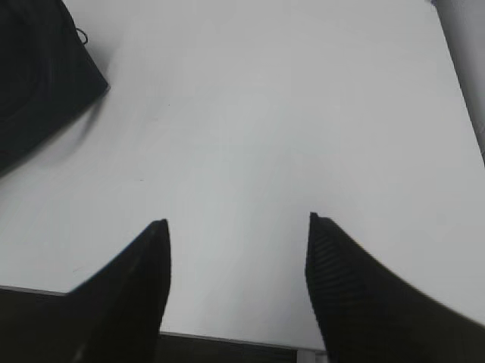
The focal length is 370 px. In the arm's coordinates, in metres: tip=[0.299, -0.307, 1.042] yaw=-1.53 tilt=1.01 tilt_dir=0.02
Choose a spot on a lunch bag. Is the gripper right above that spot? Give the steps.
Lunch bag: at (38, 71)
Spot straight below the gripper: (227, 355)
Gap right in the image ~ -0.208 m
Gap up in the image ~ 0.271 m
Image right, in the arm's axes = (cos(yaw), sin(yaw)) = (cos(-1.53), sin(-1.53)) = (0.041, -0.999)
Image up, in the arm's axes = (-sin(yaw), cos(yaw)) = (0.999, 0.041)
Move = gap right * image right + gap up * image up = -0.208 * (0.041, -0.999) + 0.271 * (0.999, 0.041) = (0.262, 0.219) m
Target = tip + move = (0.299, -0.307) + (0.262, 0.219) = (0.561, -0.088) m
Length of the move = sqrt(0.262**2 + 0.219**2) = 0.341 m
Lined up (within 0.02 m)? 0.341 >= 0.02, so no
